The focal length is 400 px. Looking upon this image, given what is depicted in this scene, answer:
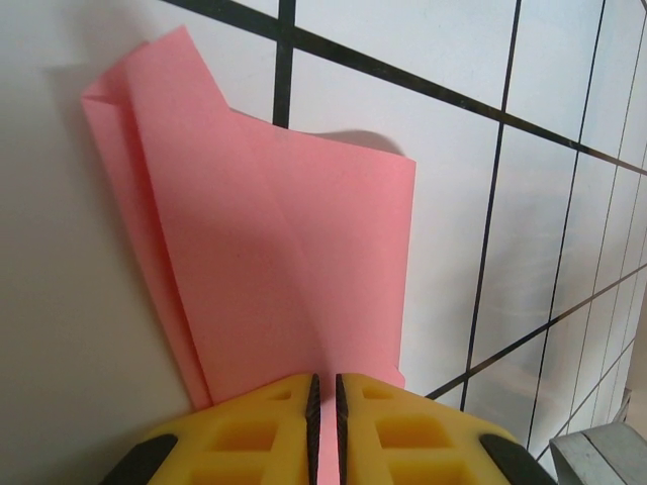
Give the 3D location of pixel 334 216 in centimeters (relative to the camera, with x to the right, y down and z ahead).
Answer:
(0.3, -0.6, 8.9)

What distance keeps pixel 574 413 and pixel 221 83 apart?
1.250 ft

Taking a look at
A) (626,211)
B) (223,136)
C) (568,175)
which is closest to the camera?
(223,136)

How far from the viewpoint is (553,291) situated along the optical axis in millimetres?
225

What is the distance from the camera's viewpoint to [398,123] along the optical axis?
0.103 m

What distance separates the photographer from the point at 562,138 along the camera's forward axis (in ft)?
0.631

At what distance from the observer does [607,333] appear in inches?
14.34

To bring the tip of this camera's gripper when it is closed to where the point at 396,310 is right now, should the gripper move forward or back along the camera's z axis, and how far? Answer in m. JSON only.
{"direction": "forward", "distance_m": 0.019}

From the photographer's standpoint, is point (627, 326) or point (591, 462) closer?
point (591, 462)

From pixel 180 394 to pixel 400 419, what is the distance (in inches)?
1.57

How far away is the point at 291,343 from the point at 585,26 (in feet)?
0.685

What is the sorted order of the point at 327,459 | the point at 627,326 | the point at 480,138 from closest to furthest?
the point at 327,459, the point at 480,138, the point at 627,326

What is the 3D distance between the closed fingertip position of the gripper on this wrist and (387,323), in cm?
2.6

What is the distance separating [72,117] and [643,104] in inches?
15.54

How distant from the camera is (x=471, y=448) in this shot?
0.060 meters

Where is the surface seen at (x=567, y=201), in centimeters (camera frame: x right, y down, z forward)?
(13.3, -2.3, 21.4)

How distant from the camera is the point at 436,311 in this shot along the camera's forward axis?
0.133 metres

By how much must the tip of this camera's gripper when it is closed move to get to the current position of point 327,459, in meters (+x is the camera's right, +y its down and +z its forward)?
(0.000, 0.019, 0.005)

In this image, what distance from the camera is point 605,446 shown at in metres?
0.116

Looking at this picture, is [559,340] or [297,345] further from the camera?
[559,340]

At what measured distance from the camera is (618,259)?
0.343 metres

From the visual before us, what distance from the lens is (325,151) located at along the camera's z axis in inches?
3.31

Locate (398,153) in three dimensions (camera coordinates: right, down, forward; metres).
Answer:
(0.020, -0.024, 0.105)

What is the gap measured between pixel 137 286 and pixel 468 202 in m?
0.110

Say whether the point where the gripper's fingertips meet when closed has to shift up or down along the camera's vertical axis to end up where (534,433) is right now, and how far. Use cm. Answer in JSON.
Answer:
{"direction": "down", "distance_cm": 8.4}

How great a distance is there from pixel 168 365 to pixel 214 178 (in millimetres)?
34
